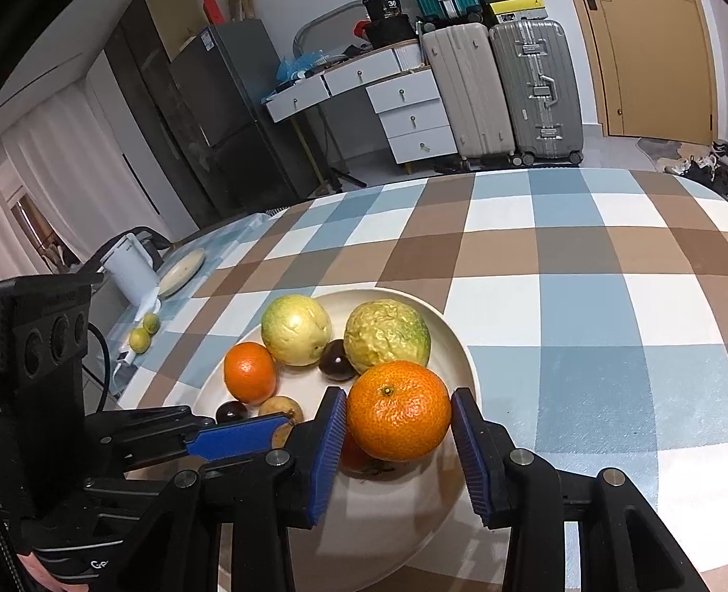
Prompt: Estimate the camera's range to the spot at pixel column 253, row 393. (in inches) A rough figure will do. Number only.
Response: 8

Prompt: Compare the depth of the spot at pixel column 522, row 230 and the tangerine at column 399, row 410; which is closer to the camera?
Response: tangerine at column 399, row 410

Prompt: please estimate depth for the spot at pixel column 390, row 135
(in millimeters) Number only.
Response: 1553

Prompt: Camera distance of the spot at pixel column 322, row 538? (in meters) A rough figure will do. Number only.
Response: 0.13

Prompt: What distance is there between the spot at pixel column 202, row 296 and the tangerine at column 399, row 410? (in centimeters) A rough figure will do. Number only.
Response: 40

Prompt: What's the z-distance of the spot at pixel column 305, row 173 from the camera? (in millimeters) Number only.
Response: 2045

